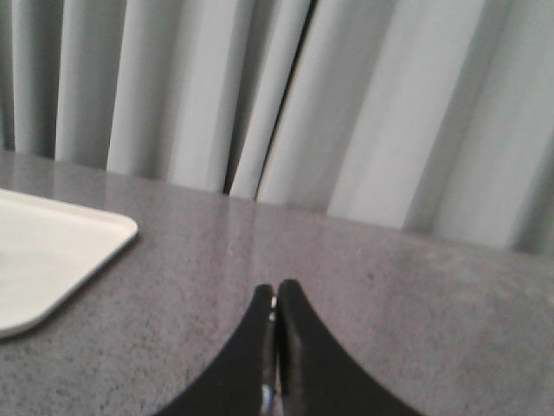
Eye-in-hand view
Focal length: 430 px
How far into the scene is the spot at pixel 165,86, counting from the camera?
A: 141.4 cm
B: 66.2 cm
B
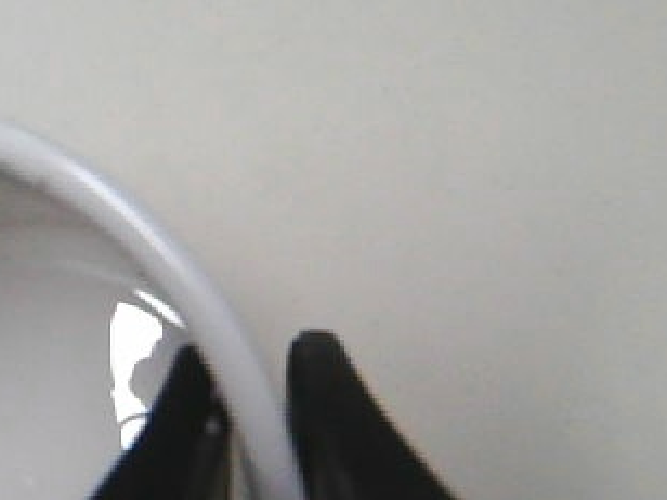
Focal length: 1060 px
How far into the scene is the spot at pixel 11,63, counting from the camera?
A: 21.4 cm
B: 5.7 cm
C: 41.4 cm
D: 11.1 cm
A
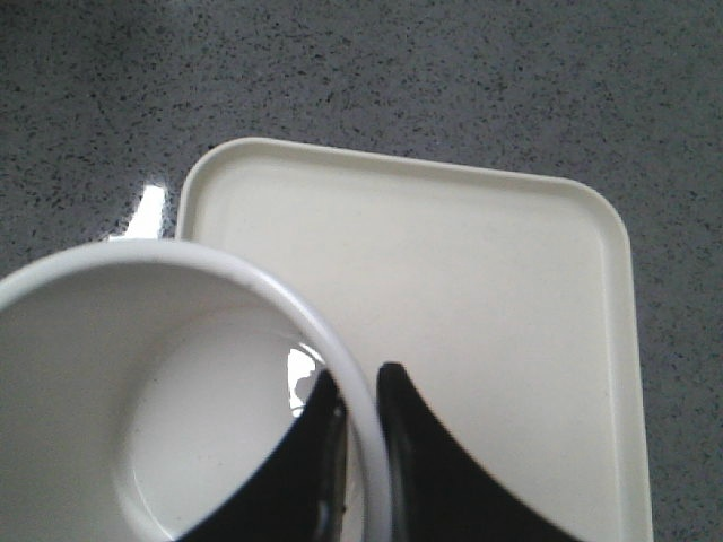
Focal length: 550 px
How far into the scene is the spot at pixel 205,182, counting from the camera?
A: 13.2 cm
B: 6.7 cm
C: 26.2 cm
C
